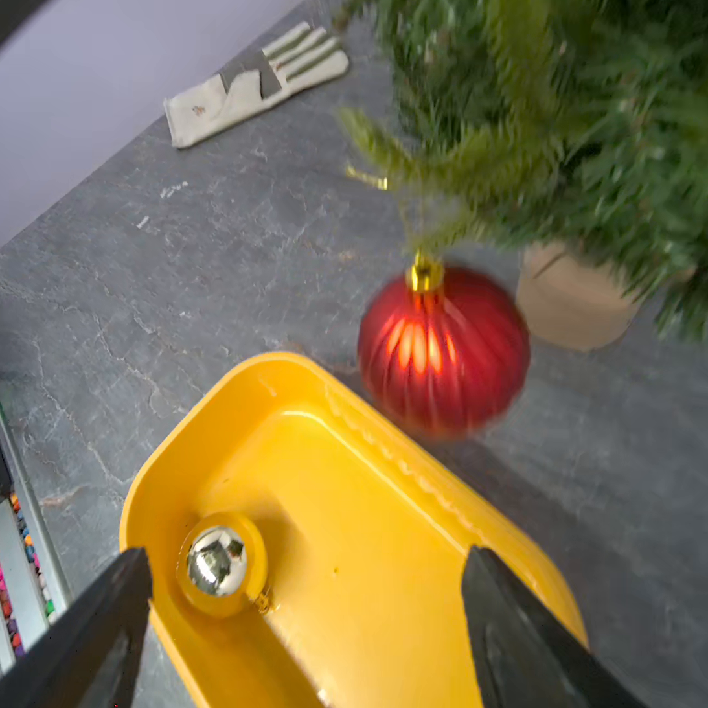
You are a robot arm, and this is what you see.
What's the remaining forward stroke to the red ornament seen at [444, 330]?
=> Close to 4 in.
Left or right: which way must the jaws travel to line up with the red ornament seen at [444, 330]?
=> Right, that's it.
